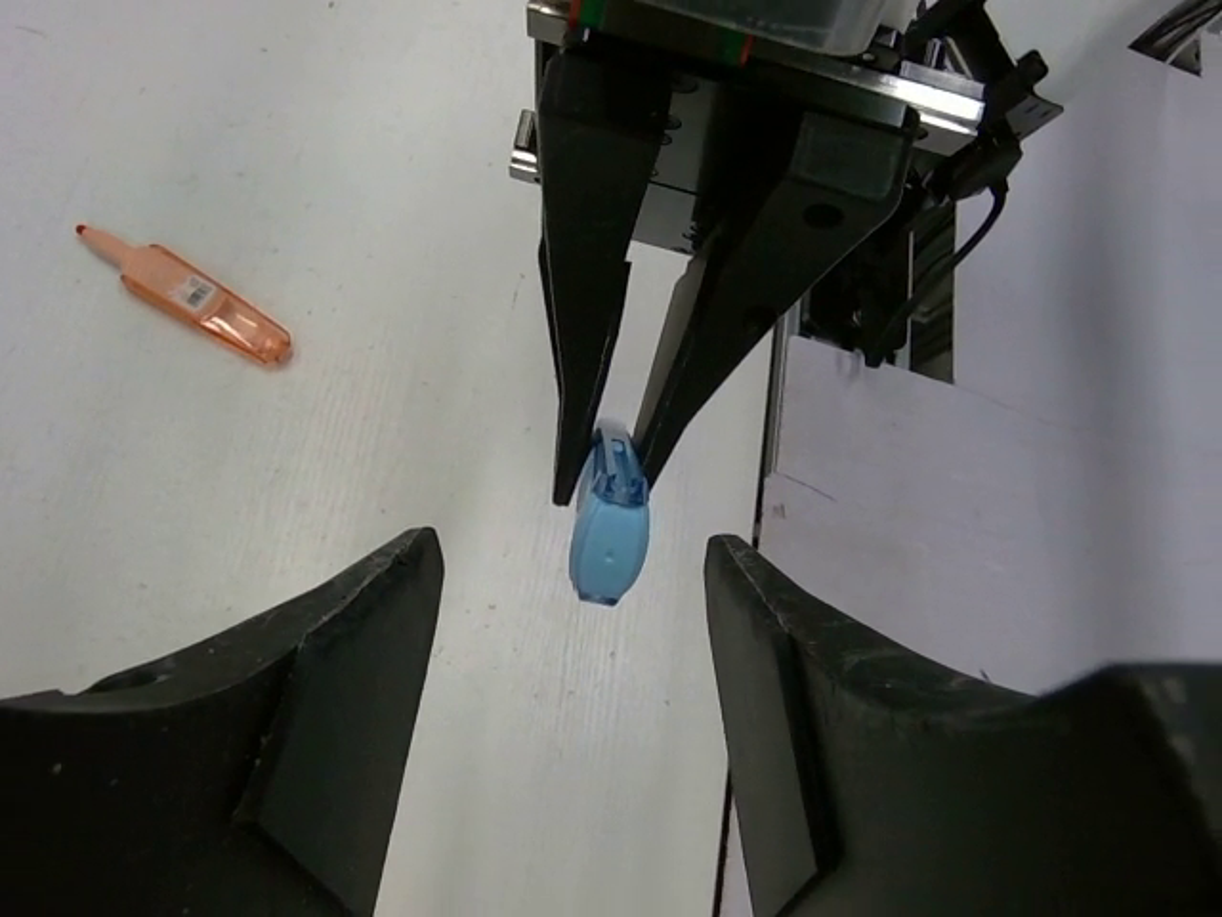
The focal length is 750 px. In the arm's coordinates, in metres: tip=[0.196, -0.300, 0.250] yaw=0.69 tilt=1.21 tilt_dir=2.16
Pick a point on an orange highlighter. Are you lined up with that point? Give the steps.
Orange highlighter: pixel (197, 304)
Where the gripper would land if it went straight down: (569, 549)
Error right in the picture ≈ -0.143 m
Error up in the picture ≈ 0.154 m
Picture right, in the arm's axes = (cos(yaw), sin(yaw)) = (cos(0.69), sin(0.69)) = (0.771, 0.637)
Picture up, in the arm's axes = (-sin(yaw), cos(yaw)) = (-0.637, 0.771)
Move = error right × picture right + error up × picture up = -0.143 × (0.771, 0.637) + 0.154 × (-0.637, 0.771) = (-0.208, 0.028) m
Goal = tip + move = (0.196, -0.300) + (-0.208, 0.028) = (-0.012, -0.272) m
Length of the move = √((-0.208)² + 0.028²) = 0.210 m
Lined up (within 0.02 m)? 0.210 ≥ 0.02, so no
